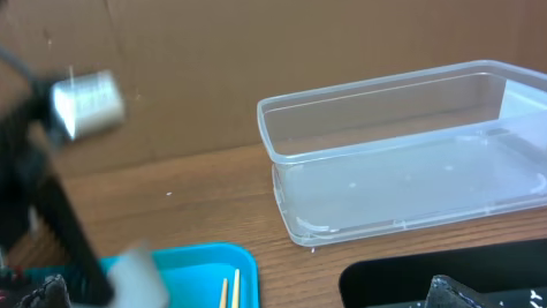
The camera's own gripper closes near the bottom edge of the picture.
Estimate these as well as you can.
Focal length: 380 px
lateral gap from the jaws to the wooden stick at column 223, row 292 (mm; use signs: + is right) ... -20
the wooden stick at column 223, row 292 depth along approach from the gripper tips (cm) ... 18.3
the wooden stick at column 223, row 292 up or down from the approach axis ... down
